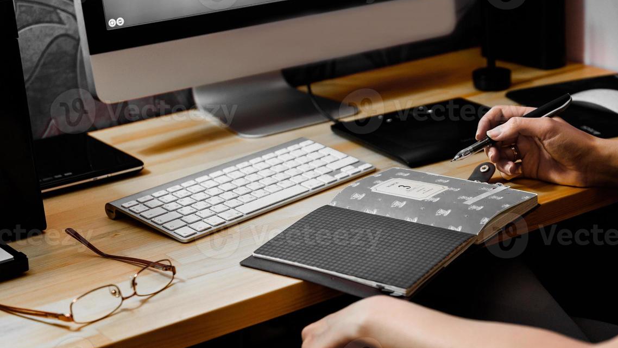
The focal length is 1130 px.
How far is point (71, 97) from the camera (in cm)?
135.0
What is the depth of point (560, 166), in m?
1.118
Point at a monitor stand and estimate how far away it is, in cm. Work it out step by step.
Location: (265, 105)
Opposite edges: (194, 100), (355, 112)
Span in pixels = √((355 − 194)² + (112 − 100)²) = 161 px
Physical span ≈ 19.3 cm
Distance from the camera = focal length × physical span ÷ span in pixels = 1130 × 19.3 ÷ 161 = 135.5 cm
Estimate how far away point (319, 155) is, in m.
1.163
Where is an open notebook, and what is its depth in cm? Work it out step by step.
Location: (392, 232)
Opposite edges: (241, 263), (536, 196)
Span in pixels = √((536 − 241)² + (263 − 196)²) = 303 px
Physical span ≈ 27.0 cm
Distance from the camera = focal length × physical span ÷ span in pixels = 1130 × 27.0 ÷ 303 = 100.7 cm
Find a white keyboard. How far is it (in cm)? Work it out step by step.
Location: (239, 188)
Opposite edges: (110, 217), (371, 164)
Span in pixels = √((371 − 110)² + (217 − 164)²) = 266 px
Physical span ≈ 25.9 cm
Distance from the camera = focal length × physical span ÷ span in pixels = 1130 × 25.9 ÷ 266 = 110.0 cm
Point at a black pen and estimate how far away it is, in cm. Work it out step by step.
Location: (534, 113)
Opposite edges: (451, 160), (571, 97)
Span in pixels = √((571 − 451)² + (160 − 97)²) = 136 px
Physical span ≈ 13.9 cm
Distance from the camera = focal length × physical span ÷ span in pixels = 1130 × 13.9 ÷ 136 = 115.5 cm
